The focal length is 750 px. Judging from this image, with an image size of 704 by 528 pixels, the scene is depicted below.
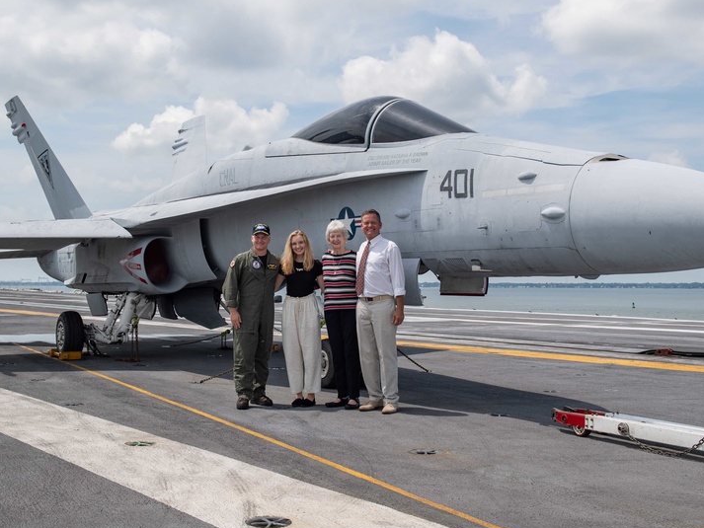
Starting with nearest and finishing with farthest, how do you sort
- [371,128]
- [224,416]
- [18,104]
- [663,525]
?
[663,525] → [224,416] → [371,128] → [18,104]

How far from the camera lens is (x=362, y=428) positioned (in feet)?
21.1

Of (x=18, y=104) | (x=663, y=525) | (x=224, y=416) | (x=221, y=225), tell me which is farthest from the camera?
(x=18, y=104)

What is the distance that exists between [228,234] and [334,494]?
6.53 metres

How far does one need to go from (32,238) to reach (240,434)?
6952mm

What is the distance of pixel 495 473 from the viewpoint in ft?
16.2

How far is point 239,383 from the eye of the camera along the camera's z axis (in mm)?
7605

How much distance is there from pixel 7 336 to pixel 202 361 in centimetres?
770

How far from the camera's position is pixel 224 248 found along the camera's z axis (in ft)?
34.7

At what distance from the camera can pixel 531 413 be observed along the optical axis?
7308mm

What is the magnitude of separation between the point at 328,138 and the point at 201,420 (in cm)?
379

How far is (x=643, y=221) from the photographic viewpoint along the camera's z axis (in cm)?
601

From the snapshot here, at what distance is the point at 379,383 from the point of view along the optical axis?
750cm

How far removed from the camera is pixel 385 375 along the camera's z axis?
735 centimetres

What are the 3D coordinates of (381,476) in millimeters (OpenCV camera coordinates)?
(188, 1350, 4827)

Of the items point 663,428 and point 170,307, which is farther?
point 170,307

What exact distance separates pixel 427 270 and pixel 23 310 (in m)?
28.3

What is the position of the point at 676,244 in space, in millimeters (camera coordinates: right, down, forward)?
(2555, -156, 5928)

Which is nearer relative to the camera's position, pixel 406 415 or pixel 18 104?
pixel 406 415

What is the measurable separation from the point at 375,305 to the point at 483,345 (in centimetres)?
851

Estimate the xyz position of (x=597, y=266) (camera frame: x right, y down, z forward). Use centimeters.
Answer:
(215, 2, 659)

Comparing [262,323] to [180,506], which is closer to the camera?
[180,506]

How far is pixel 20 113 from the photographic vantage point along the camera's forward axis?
666 inches
